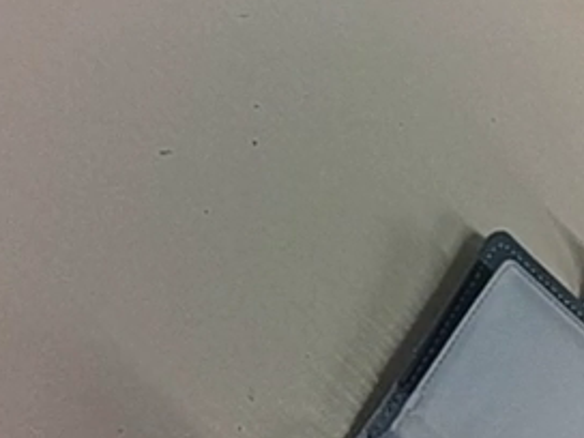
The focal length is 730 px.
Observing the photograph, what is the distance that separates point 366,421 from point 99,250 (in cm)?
8.0

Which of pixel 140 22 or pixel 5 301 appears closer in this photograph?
pixel 5 301

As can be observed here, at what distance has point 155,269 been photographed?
0.585 ft

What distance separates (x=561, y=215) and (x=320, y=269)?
0.091 m

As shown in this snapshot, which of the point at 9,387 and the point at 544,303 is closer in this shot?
the point at 9,387

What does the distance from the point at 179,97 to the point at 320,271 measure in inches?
2.36

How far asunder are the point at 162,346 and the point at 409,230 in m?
0.079

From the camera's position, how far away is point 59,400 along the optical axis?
0.160 meters

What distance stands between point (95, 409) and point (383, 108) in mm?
120

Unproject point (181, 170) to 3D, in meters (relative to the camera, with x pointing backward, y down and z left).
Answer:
(-0.189, -0.012, 0.029)

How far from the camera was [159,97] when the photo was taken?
0.193 m

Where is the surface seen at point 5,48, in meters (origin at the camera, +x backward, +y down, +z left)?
(-0.181, -0.044, 0.077)

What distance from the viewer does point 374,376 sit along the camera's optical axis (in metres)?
0.190

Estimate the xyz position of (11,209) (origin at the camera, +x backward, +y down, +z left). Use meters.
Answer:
(-0.169, -0.002, 0.068)

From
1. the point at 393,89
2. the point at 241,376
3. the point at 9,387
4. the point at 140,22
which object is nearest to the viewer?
the point at 9,387

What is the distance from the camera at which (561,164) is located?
24.0cm

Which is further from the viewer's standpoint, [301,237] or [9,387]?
[301,237]

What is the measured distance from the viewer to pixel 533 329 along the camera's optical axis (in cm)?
19.8

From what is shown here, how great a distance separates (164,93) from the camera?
19.4cm

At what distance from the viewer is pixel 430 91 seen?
228mm

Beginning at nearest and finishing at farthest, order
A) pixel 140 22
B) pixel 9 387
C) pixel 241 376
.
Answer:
pixel 9 387 → pixel 241 376 → pixel 140 22

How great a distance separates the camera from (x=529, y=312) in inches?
7.87

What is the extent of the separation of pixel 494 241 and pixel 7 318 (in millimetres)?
136
